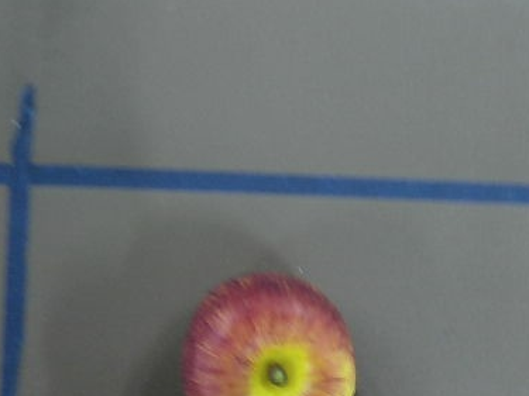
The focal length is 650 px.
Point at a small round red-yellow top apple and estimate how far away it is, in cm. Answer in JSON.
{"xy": [267, 345], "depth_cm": 24.4}
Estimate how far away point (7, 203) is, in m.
0.296
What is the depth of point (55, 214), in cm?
29.8
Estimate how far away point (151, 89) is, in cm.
30.5
